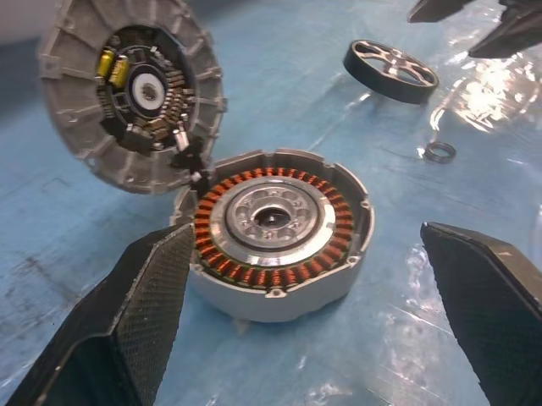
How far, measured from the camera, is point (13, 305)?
16.8cm

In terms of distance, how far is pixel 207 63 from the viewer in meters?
0.17

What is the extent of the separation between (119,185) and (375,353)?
13.3cm

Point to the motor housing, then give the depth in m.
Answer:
(279,233), 0.152 m

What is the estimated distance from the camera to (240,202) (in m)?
0.17

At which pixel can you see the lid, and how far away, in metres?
(131, 94), 0.144 metres

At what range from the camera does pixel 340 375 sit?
13.8 cm

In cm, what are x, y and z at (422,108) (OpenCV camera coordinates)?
(12.9, -8.3, 28.5)

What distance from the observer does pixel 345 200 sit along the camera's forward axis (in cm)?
16.7

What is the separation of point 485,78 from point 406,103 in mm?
104

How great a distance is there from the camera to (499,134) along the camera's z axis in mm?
258

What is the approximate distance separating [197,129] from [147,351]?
0.12 m

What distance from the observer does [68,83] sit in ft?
0.40

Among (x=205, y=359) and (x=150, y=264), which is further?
(x=205, y=359)

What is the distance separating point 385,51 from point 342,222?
21.5 centimetres

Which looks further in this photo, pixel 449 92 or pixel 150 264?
pixel 449 92

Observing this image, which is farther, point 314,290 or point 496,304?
point 314,290

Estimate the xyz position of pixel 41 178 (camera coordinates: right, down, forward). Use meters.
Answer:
(-0.168, -0.019, 0.239)

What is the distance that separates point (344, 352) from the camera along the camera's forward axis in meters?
0.14
